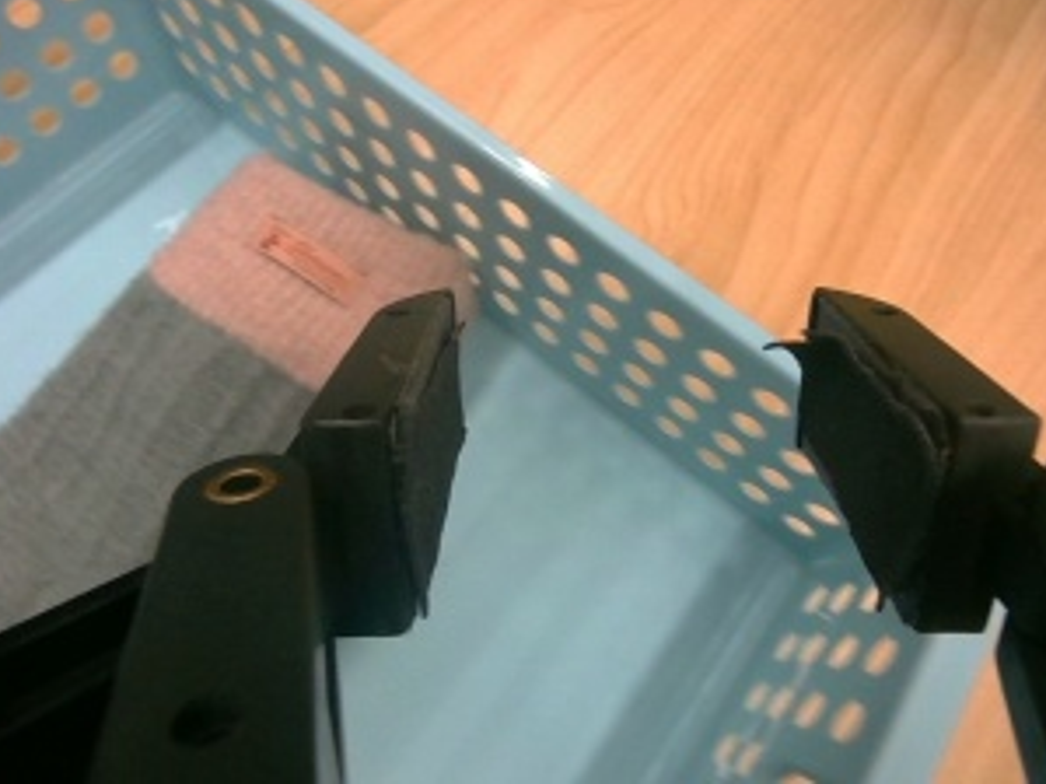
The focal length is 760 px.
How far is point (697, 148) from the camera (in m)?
0.283
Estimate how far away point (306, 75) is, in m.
0.202
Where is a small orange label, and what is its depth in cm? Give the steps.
Pixel: (285, 246)
Edges: (263, 230), (354, 289)
Size in the image = √((354 - 263)² + (289 - 230)²) = 108 px
True size ≈ 3.0 cm
Depth = focal length · true size / size in the image = 760 · 3.0 / 108 = 21.1 cm
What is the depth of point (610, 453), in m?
0.235
